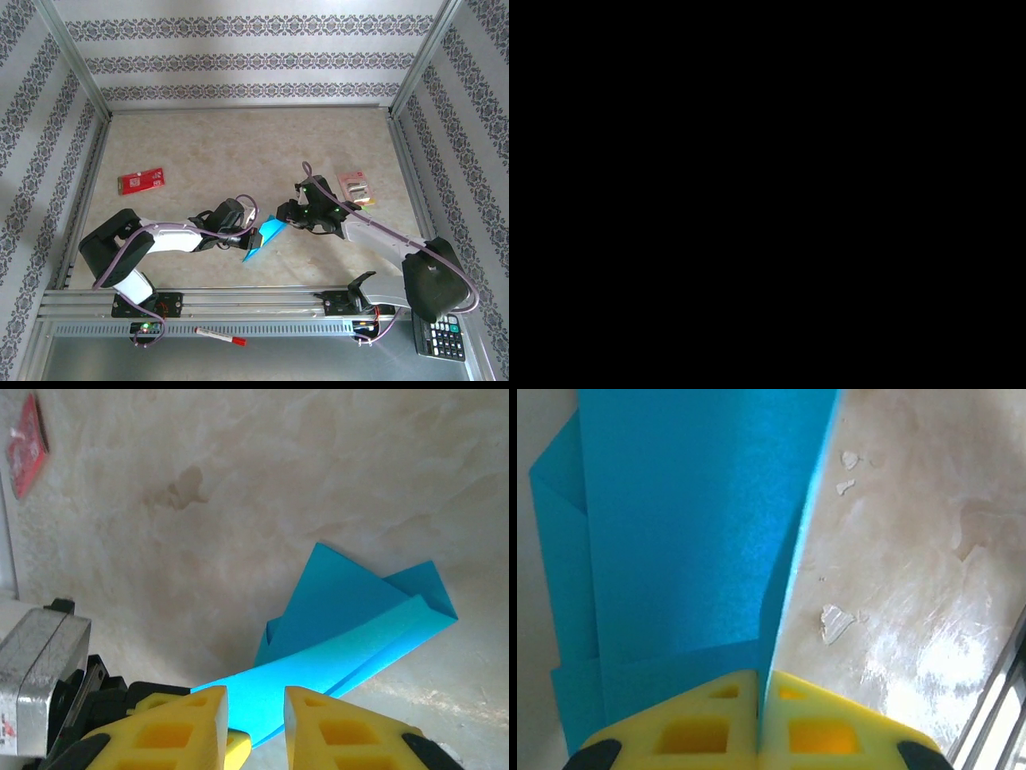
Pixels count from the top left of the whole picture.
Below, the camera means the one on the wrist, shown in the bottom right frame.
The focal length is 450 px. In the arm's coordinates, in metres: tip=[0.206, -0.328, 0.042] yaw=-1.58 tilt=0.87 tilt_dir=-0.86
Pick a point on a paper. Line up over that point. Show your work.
Paper: pixel (716, 459)
Spot straight below the gripper: (691, 671)
Offset right in the picture ~ 0.006 m
Offset up in the picture ~ 0.055 m
Picture right, in the arm's axes = (cos(yaw), sin(yaw)) = (cos(-1.58), sin(-1.58)) = (-0.009, -1.000)
Picture up, in the arm's axes = (-sin(yaw), cos(yaw)) = (1.000, -0.009)
Move = offset right * picture right + offset up * picture up = 0.006 * (-0.009, -1.000) + 0.055 * (1.000, -0.009) = (0.055, -0.006) m
Target = tip + move = (0.206, -0.328) + (0.055, -0.006) = (0.261, -0.334) m
Length of the move = sqrt(0.055**2 + (-0.006)**2) = 0.055 m
Lined up already (within 0.02 m)? 0.055 >= 0.02, so no
